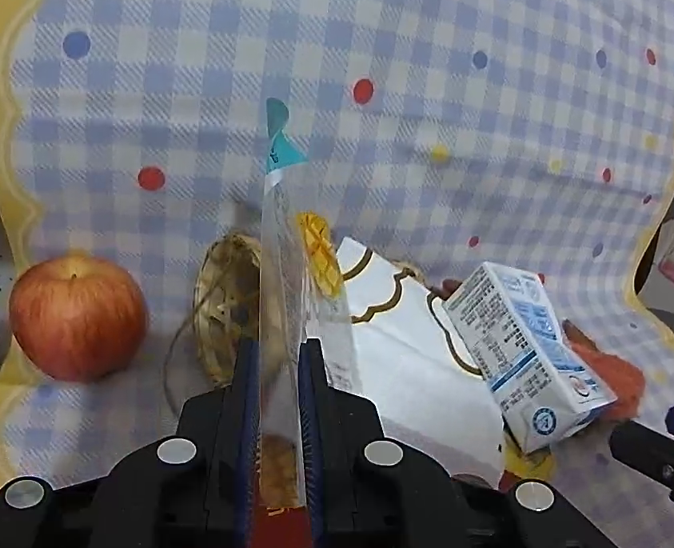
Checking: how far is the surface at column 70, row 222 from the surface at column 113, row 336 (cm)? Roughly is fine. roughly 7 centimetres
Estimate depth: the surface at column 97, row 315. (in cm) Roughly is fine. Roughly 24 centimetres.
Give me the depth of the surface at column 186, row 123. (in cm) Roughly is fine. It's 24 centimetres away.
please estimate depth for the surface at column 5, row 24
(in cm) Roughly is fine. Its depth is about 18 centimetres.
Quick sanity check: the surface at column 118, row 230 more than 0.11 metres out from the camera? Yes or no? yes
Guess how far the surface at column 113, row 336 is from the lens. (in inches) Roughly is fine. Approximately 10 inches.
